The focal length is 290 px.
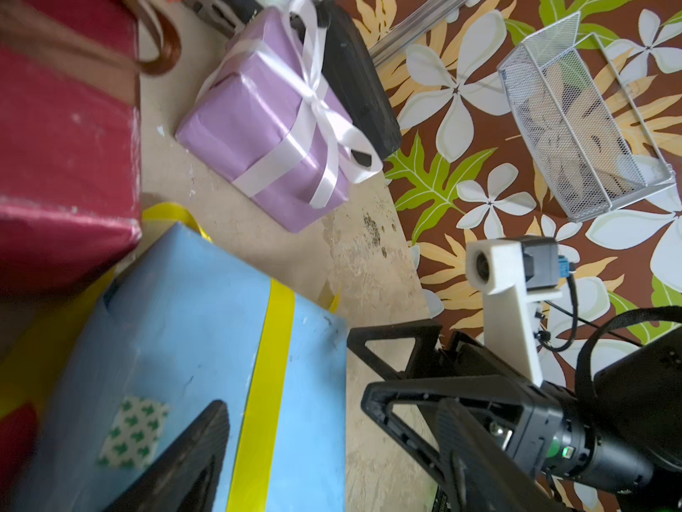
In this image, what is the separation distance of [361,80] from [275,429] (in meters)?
0.480

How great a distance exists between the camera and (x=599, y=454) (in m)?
0.184

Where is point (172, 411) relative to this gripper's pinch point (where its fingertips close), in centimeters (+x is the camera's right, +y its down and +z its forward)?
(-6.1, 0.4, 0.9)

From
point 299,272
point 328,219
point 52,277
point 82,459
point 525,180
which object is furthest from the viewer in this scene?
point 525,180

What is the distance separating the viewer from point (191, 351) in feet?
0.384

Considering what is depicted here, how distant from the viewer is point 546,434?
0.148 metres

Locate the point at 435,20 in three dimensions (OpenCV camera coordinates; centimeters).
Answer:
(19.7, -46.2, 59.7)

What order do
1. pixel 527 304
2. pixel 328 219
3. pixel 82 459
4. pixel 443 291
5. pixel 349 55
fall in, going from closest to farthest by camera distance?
pixel 82 459
pixel 527 304
pixel 328 219
pixel 349 55
pixel 443 291

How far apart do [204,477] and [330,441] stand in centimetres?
9.7

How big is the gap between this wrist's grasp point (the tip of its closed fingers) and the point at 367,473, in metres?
0.266

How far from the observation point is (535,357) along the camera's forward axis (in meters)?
0.178

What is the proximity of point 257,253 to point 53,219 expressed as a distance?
0.172 meters

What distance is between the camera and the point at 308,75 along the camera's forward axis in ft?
0.838

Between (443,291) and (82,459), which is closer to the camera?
(82,459)

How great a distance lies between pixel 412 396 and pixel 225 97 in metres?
0.215

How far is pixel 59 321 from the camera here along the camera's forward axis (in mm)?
138

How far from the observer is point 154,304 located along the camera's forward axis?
0.372ft

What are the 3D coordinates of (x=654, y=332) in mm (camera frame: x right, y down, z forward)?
(533, 121, 493)

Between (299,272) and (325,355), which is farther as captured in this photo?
(299,272)

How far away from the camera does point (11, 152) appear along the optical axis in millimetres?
88

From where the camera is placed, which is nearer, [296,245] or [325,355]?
[325,355]

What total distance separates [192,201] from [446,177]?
1.811 feet

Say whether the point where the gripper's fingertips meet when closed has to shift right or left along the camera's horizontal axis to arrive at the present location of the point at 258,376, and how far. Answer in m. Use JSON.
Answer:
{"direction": "left", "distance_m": 0.039}

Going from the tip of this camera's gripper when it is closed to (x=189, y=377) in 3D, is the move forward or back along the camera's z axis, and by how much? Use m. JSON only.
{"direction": "forward", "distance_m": 0.018}

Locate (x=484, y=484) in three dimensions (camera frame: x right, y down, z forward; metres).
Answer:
(0.035, 0.052, 0.070)

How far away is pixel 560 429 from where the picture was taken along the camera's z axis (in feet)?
0.589

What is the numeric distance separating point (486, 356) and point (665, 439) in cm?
9.4
